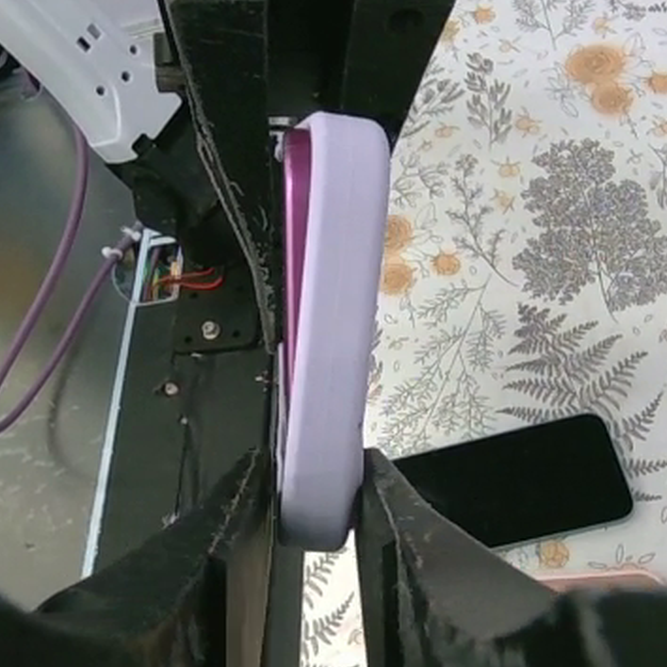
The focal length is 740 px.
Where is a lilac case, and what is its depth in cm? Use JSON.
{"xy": [349, 172], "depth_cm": 11.1}
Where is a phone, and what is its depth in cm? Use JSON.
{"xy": [545, 479], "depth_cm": 45.0}
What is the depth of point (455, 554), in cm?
9.0
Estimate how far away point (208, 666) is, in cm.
7.7
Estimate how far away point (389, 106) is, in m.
0.184
